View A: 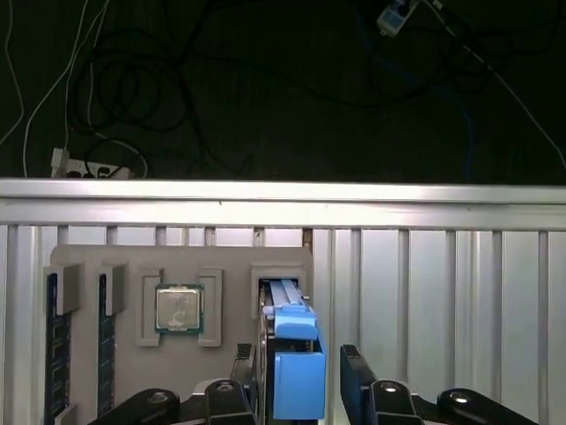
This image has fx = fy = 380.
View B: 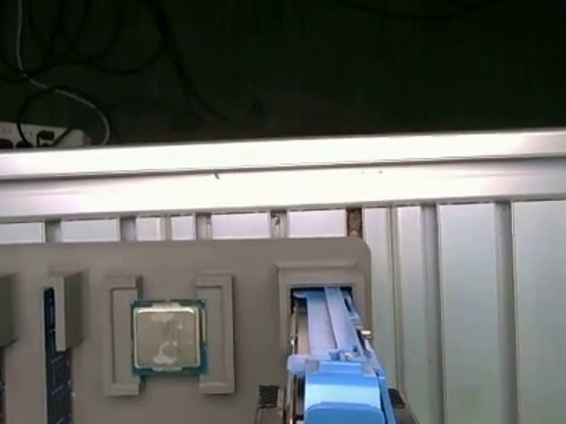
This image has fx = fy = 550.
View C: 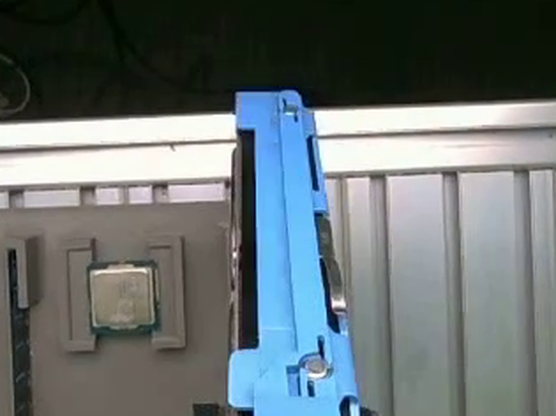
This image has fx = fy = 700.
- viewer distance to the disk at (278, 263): 16 cm
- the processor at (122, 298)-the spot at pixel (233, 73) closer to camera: The processor at (122, 298)
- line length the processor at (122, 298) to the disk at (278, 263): 23 cm
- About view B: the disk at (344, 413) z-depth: 12 cm
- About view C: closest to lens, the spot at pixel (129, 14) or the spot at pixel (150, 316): The spot at pixel (150, 316)
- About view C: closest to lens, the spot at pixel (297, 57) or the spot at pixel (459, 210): The spot at pixel (459, 210)
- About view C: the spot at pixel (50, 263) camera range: 37 cm
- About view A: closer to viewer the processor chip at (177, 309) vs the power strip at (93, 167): The processor chip
